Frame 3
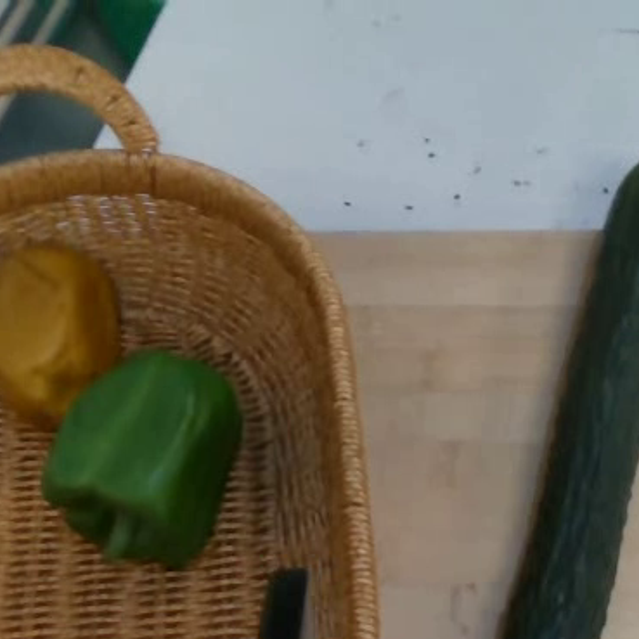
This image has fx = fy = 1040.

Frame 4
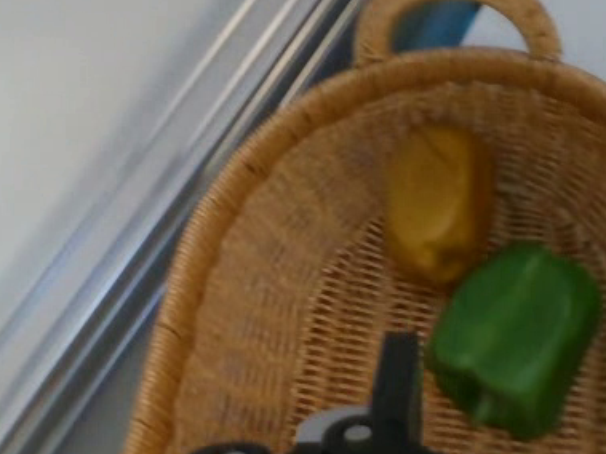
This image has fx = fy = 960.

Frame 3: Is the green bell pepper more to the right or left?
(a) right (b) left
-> b
